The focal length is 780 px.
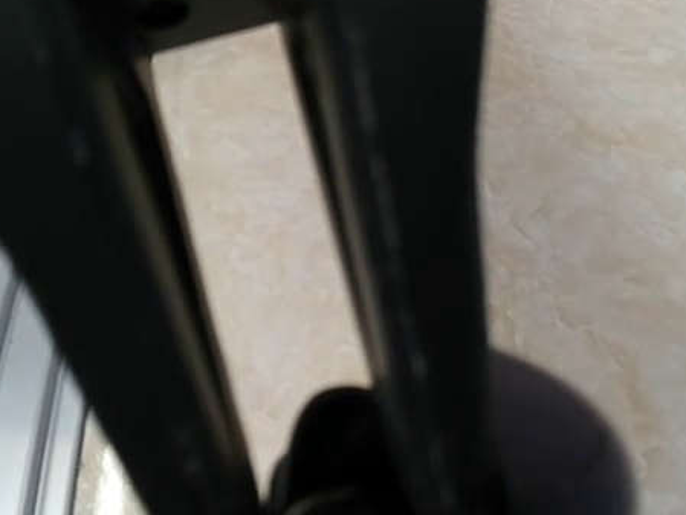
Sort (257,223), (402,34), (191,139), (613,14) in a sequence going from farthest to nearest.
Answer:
(613,14)
(191,139)
(257,223)
(402,34)

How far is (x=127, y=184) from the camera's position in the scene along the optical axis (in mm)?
56

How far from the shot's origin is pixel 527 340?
13.64 inches

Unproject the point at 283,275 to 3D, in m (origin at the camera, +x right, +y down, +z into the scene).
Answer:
(-0.028, 0.009, 0.369)

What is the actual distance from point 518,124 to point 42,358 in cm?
29.0

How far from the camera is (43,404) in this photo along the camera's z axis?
0.319 meters

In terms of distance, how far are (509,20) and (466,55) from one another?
0.501 meters

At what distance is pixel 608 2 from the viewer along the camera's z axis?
1.791 ft

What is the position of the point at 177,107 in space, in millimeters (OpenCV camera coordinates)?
(-98, -89, 453)

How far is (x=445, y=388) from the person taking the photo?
0.201ft

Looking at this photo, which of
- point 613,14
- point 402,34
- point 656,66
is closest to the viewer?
point 402,34

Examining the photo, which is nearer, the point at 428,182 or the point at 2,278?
the point at 428,182

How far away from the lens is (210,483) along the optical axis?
61 mm

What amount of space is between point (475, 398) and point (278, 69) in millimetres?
439

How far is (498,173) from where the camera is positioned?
0.419 m

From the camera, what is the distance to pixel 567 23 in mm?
523

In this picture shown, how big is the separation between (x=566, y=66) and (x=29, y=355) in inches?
14.39

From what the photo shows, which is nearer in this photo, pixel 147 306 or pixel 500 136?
pixel 147 306

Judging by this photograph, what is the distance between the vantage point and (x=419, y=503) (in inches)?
2.74

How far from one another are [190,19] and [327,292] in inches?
10.37

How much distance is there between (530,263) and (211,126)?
19.7 cm

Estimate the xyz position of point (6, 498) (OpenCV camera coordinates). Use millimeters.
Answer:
(-134, 97, 290)

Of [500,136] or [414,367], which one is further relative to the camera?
[500,136]
